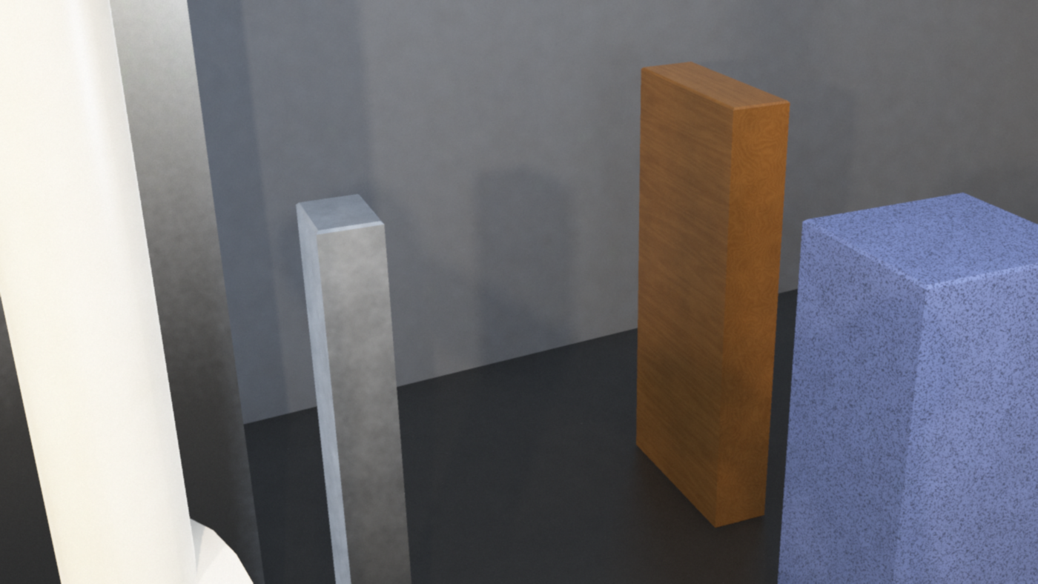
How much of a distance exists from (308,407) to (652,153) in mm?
1188

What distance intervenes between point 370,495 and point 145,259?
4.067ft

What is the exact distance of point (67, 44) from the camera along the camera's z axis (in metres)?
0.507

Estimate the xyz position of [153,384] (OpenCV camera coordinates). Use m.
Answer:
(-0.177, 0.045, 0.586)

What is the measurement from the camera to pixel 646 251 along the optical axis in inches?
107.59

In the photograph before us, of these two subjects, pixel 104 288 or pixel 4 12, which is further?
pixel 104 288

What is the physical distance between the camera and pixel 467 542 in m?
2.617

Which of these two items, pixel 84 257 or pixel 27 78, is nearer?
pixel 27 78

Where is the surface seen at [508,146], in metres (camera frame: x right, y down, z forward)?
(-0.028, -0.384, 3.192)

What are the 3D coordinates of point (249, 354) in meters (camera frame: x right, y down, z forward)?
(-0.682, 0.159, 3.065)

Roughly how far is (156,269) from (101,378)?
130.4 centimetres

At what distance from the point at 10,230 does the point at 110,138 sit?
6.0cm

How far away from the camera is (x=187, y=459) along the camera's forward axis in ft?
6.394

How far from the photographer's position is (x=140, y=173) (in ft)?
5.765

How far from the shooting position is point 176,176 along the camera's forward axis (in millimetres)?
1778

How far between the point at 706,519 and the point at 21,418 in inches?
58.01

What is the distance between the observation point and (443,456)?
294.9 centimetres

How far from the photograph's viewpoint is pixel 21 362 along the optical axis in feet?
1.859

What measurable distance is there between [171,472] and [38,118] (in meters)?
0.194

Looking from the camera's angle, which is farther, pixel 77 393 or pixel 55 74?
pixel 77 393

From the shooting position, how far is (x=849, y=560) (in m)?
1.629
